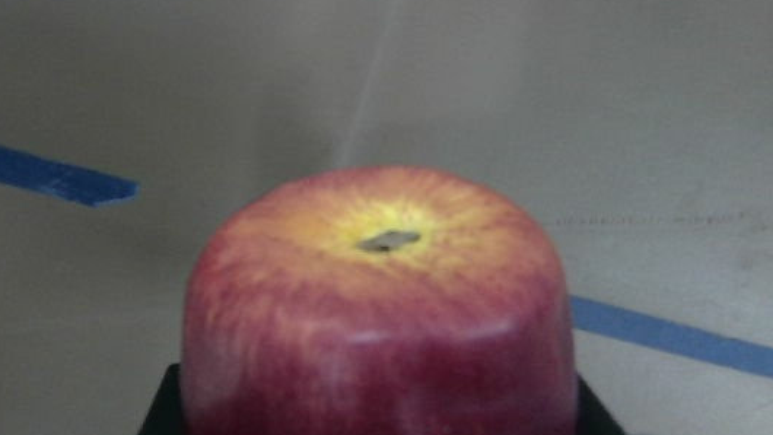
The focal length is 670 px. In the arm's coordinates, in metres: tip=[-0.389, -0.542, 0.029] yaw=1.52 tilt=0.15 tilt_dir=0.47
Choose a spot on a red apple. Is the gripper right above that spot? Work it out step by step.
Red apple: at (378, 345)
Spot straight below the gripper: (348, 319)
Gap right in the picture ≈ -0.002 m
Gap up in the picture ≈ 0.029 m (as if seen from straight overhead; perspective puts the point's pixel below the landing spot)
Picture right, in the arm's axes = (cos(yaw), sin(yaw)) = (cos(1.52), sin(1.52)) = (0.051, 0.999)
Picture up, in the arm's axes = (-sin(yaw), cos(yaw)) = (-0.999, 0.051)
Move = gap right · picture right + gap up · picture up = -0.002 · (0.051, 0.999) + 0.029 · (-0.999, 0.051) = (-0.029, -0.001) m
New position = tip + move = (-0.389, -0.542) + (-0.029, -0.001) = (-0.418, -0.543) m
Length of the move = √((-0.029)² + (-0.001)²) = 0.029 m
Lined up (within 0.02 m)? 0.029 ≥ 0.02, so no
